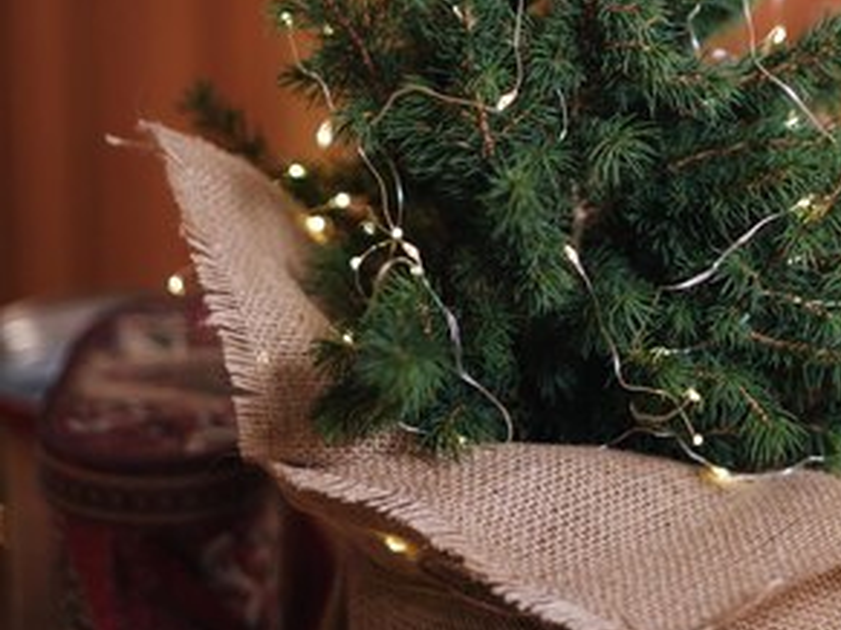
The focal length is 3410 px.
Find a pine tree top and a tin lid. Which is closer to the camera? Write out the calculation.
Pine tree top: at (602, 21), depth ≈ 99.5 cm
Tin lid: at (143, 394), depth ≈ 113.3 cm
Compare the depths: 99.5 < 113.3
Closer to the camera: pine tree top
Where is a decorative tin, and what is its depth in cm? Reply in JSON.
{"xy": [157, 533], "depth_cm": 108.8}
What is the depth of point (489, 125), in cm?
98.6
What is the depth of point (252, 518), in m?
1.105
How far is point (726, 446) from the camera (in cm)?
101.3
